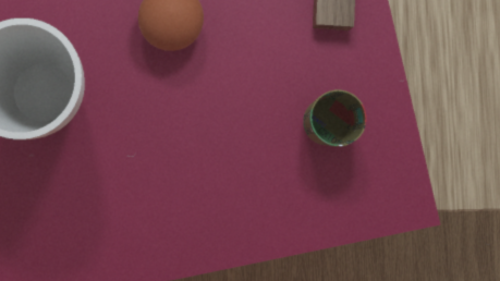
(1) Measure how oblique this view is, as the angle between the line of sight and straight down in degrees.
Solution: 5
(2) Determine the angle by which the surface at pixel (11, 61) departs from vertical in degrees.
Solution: 10
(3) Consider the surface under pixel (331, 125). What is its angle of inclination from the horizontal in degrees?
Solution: 0
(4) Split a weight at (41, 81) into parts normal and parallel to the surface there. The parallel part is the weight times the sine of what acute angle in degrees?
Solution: 0
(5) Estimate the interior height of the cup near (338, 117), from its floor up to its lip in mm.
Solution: 53
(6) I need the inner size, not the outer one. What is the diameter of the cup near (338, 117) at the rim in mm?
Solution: 44
